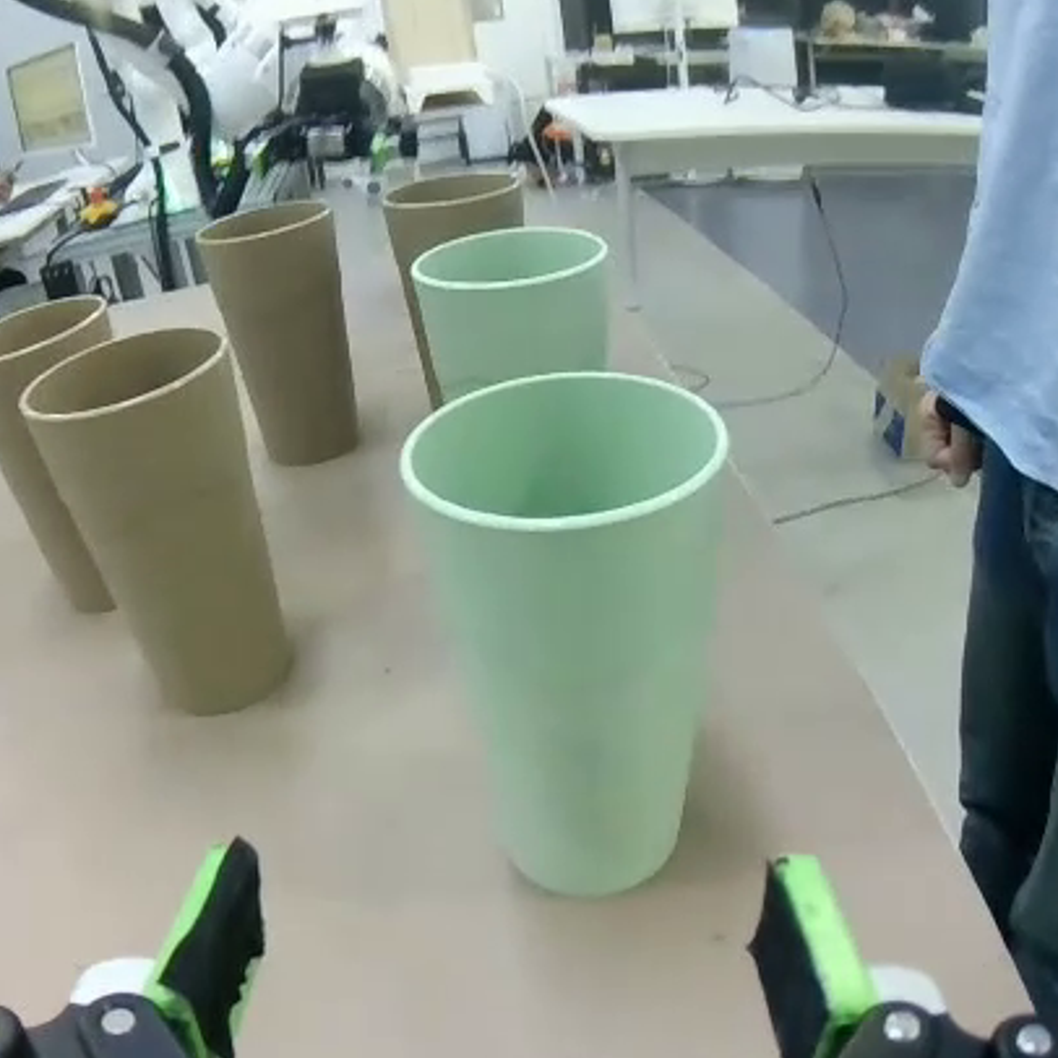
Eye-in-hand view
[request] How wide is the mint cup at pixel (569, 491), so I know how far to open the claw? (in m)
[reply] about 0.074 metres
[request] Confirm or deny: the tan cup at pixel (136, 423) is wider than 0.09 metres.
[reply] no
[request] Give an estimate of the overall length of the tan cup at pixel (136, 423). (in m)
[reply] about 0.171 metres
